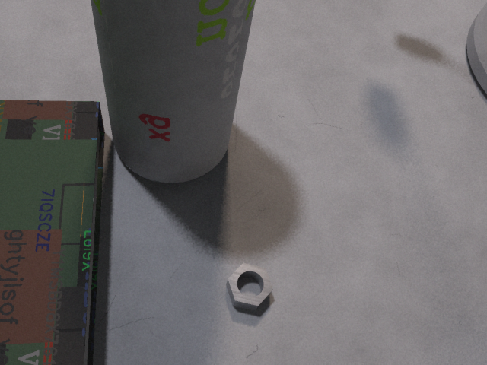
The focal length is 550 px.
### The point at (x=86, y=35) or the nut seen at (x=254, y=274): which one is nearer the camera?
nut seen at (x=254, y=274)

### is the camera less than 50 centimetres away from the point at (x=291, y=328)
yes

### Where along the depth axis is the point at (x=208, y=125), counting from the camera? (in cm)
21.0

### Please determine how far apart the nut seen at (x=254, y=274) and the point at (x=30, y=141) are. (in cm)
10.4

### Need to know if the point at (x=30, y=141) is further from the camera than the point at (x=286, y=65).
no

### Work out how far the point at (x=208, y=125) is from the point at (x=447, y=184). (in cm)
12.5

### What is the depth value of the point at (x=447, y=184)? (in cm)
26.4

### How far away does the point at (x=137, y=203) sit from the point where this was shot? (in cm)
24.0

